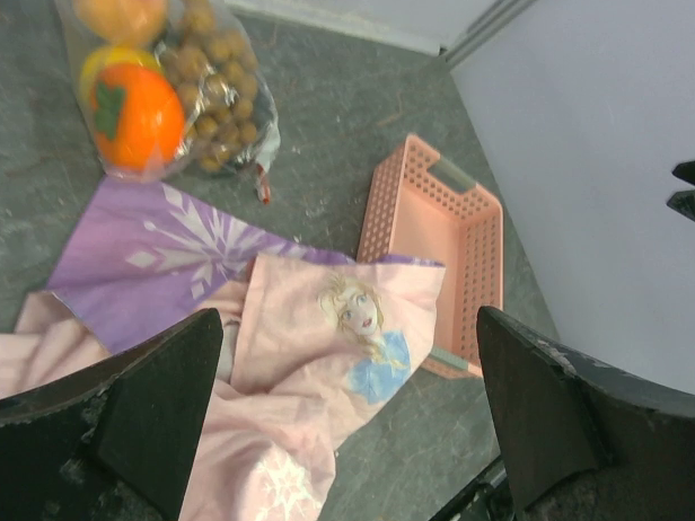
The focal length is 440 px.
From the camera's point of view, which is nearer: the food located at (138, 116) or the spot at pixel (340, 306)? food located at (138, 116)
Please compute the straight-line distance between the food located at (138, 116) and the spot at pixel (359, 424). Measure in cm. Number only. 35.1
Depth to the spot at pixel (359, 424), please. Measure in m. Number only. 0.458
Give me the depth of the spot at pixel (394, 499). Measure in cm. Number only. 50.6
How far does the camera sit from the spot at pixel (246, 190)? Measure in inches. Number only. 20.3
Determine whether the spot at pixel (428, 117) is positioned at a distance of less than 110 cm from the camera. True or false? true
